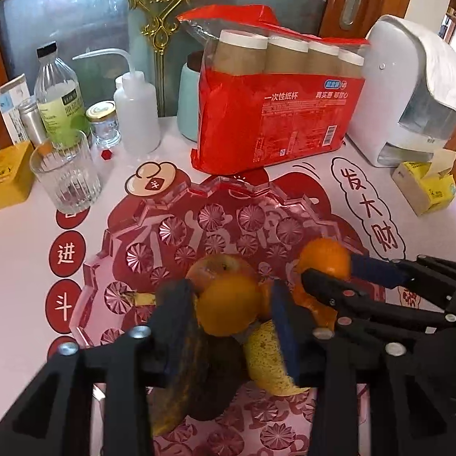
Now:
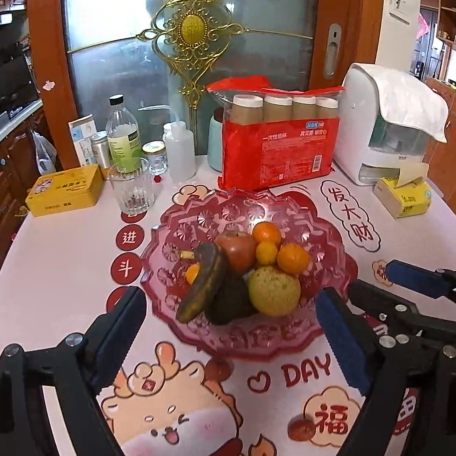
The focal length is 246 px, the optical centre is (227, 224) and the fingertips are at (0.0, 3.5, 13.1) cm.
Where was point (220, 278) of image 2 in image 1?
[201, 374]
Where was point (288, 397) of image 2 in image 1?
out of view
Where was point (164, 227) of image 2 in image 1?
[105, 259]
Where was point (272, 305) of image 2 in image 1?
[283, 388]
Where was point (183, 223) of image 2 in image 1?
[137, 244]
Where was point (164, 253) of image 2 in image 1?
[109, 303]
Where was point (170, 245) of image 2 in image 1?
[117, 286]
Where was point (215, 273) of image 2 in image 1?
[193, 373]
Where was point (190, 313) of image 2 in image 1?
[159, 433]
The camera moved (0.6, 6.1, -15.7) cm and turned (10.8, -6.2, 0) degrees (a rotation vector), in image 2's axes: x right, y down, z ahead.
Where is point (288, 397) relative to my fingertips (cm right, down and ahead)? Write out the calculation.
Match in image 1: out of view, so can't triangulate
Estimated depth ≈ 24.4 cm
Right of the camera ≈ 7.5 cm
Down from the camera ≈ 21.4 cm
From the fingertips = (right, down, depth) - fingertips = (7.5, 21.4, 24.4) - (0.0, 3.5, 13.1) = (7.5, 17.9, 11.3) cm
Would the fingertips close on that exact spot? no
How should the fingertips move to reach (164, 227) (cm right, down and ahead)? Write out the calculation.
Match in image 1: (105, 259)
Lens distortion: significant, but it mostly cancels in the depth
Corrected for the turn = (105, 259) rotated by (-10.8, 6.2, 0) degrees = (132, 305)
Parallax in y = 305 - 227 = 78 px
Pixels from centre = 305 - 224 = 81 px
Depth = (focal length × move down - pixels from centre × move ahead) / parallax = (246 × 6.1 - 81 × (-15.7)) / 78 = (1500.6 - (-1271.7)) / 78 = 2772.3 / 78 = 35.5 cm
Right of the camera ≈ -9.4 cm
Down from the camera ≈ 0.4 cm
From the fingertips = (right, down, depth) - fingertips = (-9.4, 0.4, 35.5) - (0.0, 3.5, 13.1) = (-9.4, -3.1, 22.4) cm
Would the fingertips close on that exact spot? no
